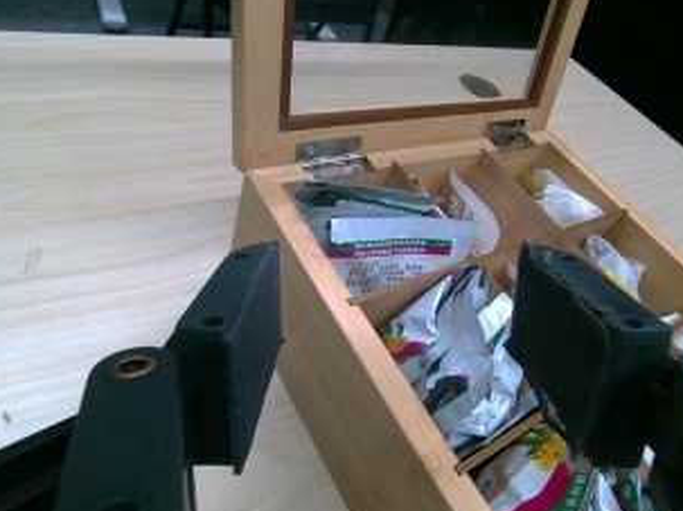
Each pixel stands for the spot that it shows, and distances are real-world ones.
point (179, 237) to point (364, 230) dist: 12.8 cm.
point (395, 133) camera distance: 26.2 cm.
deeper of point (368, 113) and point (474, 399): Point (368, 113).
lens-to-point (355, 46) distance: 24.5 cm.
